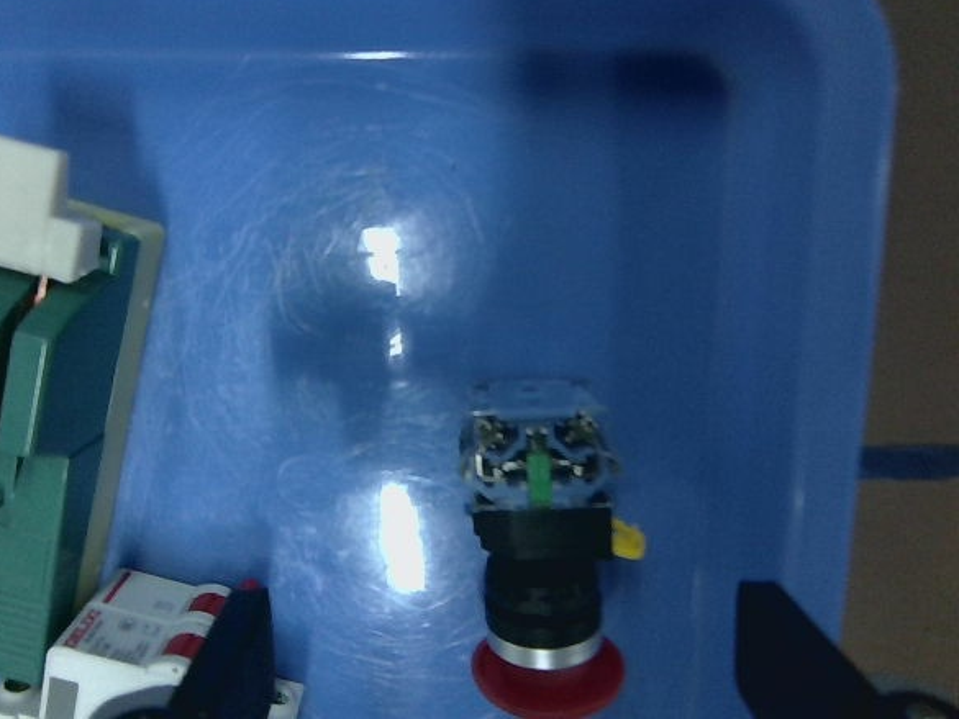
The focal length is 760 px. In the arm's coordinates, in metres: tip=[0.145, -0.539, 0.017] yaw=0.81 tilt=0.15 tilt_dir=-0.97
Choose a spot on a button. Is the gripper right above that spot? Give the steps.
Button: at (509, 670)
Spot straight below the gripper: (497, 600)
Offset right in the image ≈ 0.002 m
Offset up in the image ≈ -0.017 m
Image right, in the arm's axes = (cos(yaw), sin(yaw)) = (cos(0.81), sin(0.81)) = (0.689, 0.724)
Image up, in the arm's axes = (-sin(yaw), cos(yaw)) = (-0.724, 0.689)
Move = offset right × image right + offset up × image up = 0.002 × (0.689, 0.724) + (-0.017) × (-0.724, 0.689) = (0.014, -0.010) m
New position = tip + move = (0.145, -0.539) + (0.014, -0.010) = (0.159, -0.549) m
Distance to move = √(0.014² + (-0.010)²) = 0.017 m
Lined up (within 0.02 m)? 0.017 < 0.02, so yes
